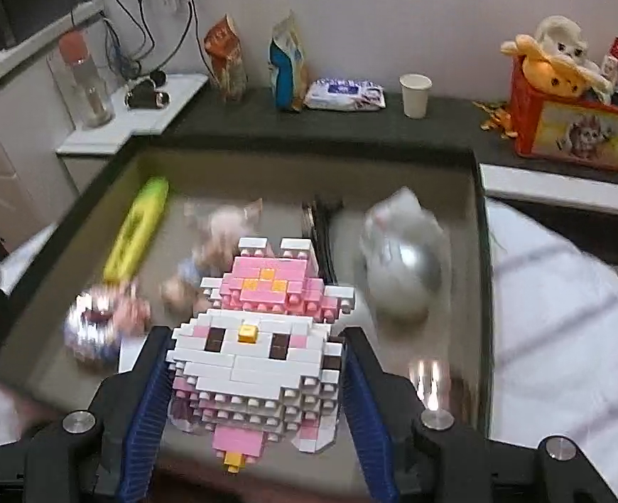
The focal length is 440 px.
> Point (230, 37): more than 57 cm from the lens or not? Reply YES or NO.
YES
> Report the depth difference of the point at (575, 383) with respect to point (311, 287). [cm] Digits only.
10.7
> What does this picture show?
A gripper is holding a pink and white toy figure made of small building bricks above a shallow, dark-rimmed box with several items in it.
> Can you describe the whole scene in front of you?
Your gripper holds a brick-built toy figure over a shallow box with a dark rim, which contains a yellow-green tool-like item, some small figures and a few shiny objects. Behind it, a dark surface along the wall holds snack-like bags, a white packet, a paper cup and a red box with plush toys. White fabric lies to the right, and cables hang near a clear bottle on the left.
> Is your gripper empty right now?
No, it is holding a brick-built toy figure.
> Point (42, 491) or point (273, 378), which one's closer?
point (42, 491)
> Let me know the depth of point (163, 113). [cm] Digits only.
104.1
